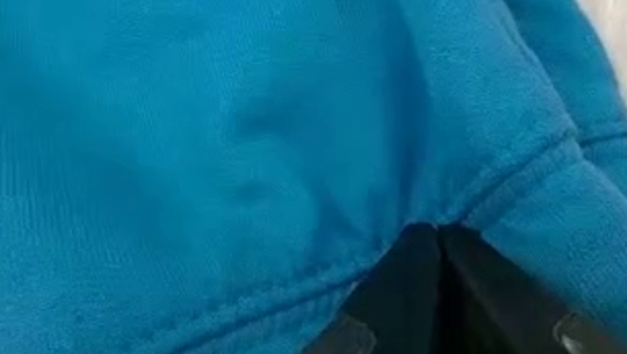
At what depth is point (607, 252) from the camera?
101mm

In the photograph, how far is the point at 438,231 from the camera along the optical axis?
10.3cm

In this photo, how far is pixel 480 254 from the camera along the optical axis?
9.2 cm

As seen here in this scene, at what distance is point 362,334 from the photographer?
7.0 cm

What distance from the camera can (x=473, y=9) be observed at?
0.386 ft

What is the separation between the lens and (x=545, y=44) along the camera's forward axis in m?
0.12

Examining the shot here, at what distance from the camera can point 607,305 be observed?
101 millimetres

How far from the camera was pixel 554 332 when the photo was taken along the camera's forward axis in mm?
68
